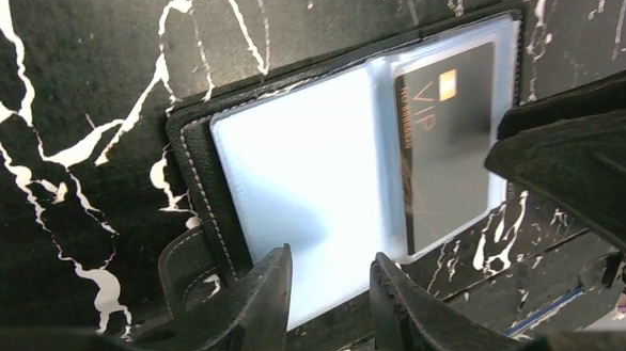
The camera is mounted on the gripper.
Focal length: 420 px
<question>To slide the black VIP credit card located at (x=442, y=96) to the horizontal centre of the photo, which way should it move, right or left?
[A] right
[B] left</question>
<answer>[B] left</answer>
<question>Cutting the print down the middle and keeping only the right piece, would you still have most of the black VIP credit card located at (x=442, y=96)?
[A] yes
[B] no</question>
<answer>[A] yes</answer>
